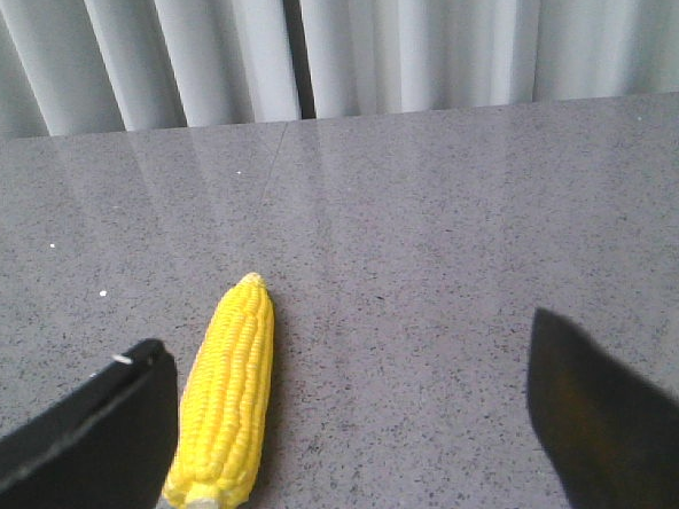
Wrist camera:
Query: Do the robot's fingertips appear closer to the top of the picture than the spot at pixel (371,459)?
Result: yes
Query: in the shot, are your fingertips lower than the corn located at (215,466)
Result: no
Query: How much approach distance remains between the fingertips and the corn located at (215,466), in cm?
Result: approximately 12.1 cm
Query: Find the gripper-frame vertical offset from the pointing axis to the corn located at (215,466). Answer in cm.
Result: down by 14.0 cm
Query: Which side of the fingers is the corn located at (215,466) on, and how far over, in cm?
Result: left by 6.8 cm
